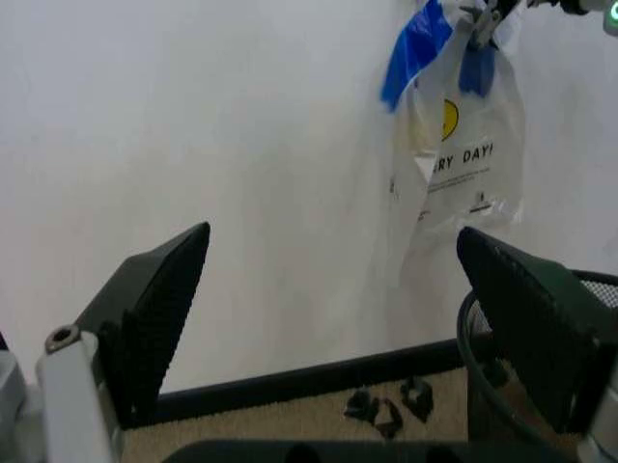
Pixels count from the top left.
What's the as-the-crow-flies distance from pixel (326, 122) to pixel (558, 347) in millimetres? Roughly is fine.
Approximately 441 millimetres.
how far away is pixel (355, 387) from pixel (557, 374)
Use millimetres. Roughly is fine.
Approximately 572 millimetres.
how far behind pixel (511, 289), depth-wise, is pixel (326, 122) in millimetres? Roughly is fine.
Approximately 396 millimetres.
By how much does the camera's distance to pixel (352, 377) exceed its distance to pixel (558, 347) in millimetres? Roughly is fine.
Approximately 534 millimetres.
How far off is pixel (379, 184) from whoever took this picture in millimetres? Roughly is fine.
Approximately 521 millimetres.
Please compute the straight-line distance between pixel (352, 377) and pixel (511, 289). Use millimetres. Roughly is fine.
Approximately 554 millimetres.
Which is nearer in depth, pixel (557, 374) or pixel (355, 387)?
Pixel (557, 374).
